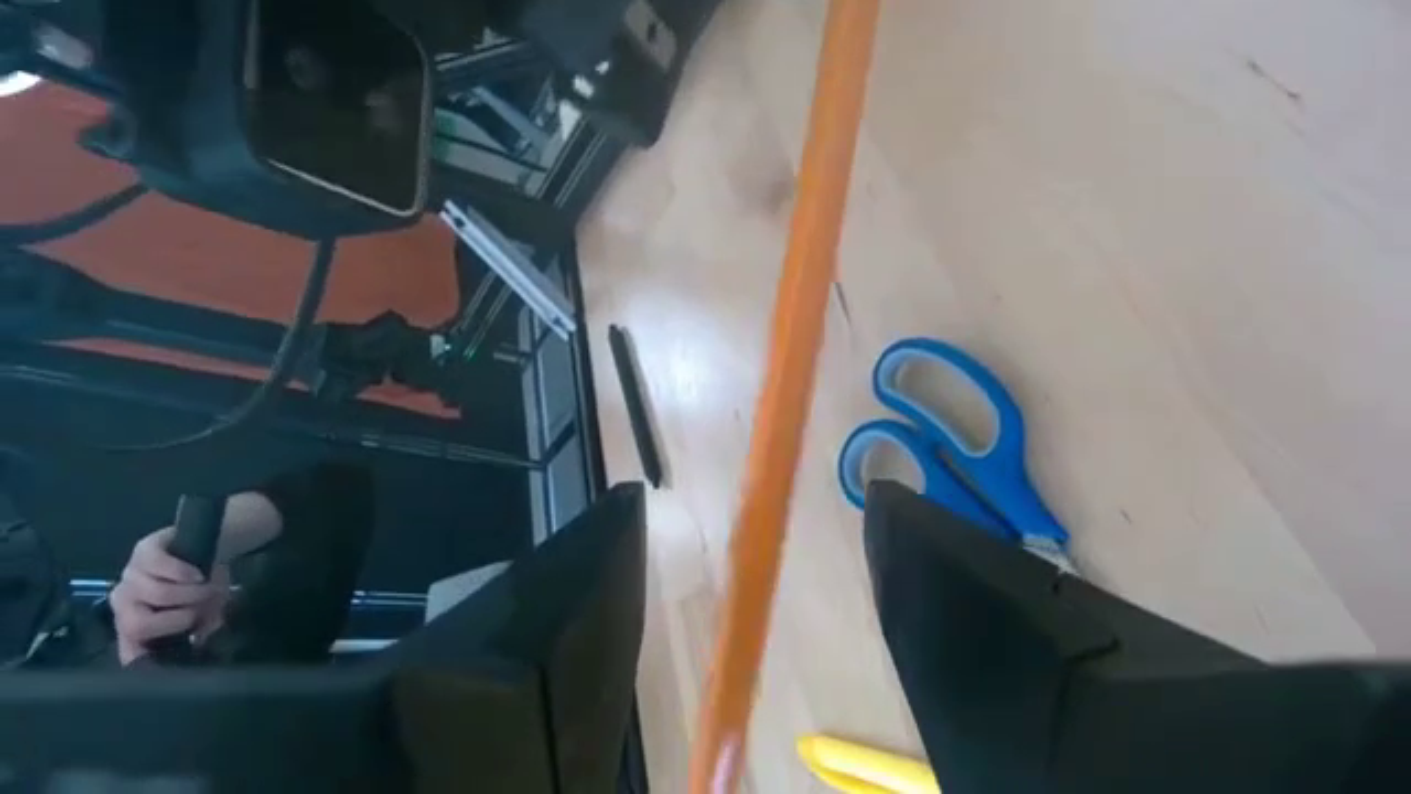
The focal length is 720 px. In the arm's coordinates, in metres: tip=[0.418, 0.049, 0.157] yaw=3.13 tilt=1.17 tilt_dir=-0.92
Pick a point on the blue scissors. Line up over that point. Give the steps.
Blue scissors: at (977, 486)
Where the gripper would land: (1237, 614)
Error right in the image ≈ -0.065 m
Error up in the image ≈ 0.052 m
Image right, in the arm's axes = (cos(yaw), sin(yaw)) = (cos(3.13), sin(3.13)) = (-1.000, 0.012)
Image up, in the arm's axes = (-sin(yaw), cos(yaw)) = (-0.012, -1.000)
Move = error right · image right + error up · image up = -0.065 · (-1.000, 0.012) + 0.052 · (-0.012, -1.000) = (0.064, -0.053) m
Target = tip + move = (0.418, 0.049) + (0.064, -0.053) = (0.482, -0.004) m
Length of the move = √(0.064² + (-0.053)²) = 0.083 m
Lined up already (within 0.02 m)? 0.083 ≥ 0.02, so no
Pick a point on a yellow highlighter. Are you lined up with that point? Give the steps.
Yellow highlighter: at (834, 757)
Where the gripper would land: (1237, 614)
Error right in the image ≈ -0.144 m
Error up in the image ≈ -0.036 m
Image right, in the arm's axes = (cos(yaw), sin(yaw)) = (cos(3.13), sin(3.13)) = (-1.000, 0.012)
Image up, in the arm's axes = (-sin(yaw), cos(yaw)) = (-0.012, -1.000)
Move = error right · image right + error up · image up = -0.144 · (-1.000, 0.012) + (-0.036) · (-0.012, -1.000) = (0.144, 0.034) m
Target = tip + move = (0.418, 0.049) + (0.144, 0.034) = (0.562, 0.083) m
Length of the move = √(0.144² + 0.034²) = 0.148 m
Lined up (within 0.02 m)? 0.148 ≥ 0.02, so no
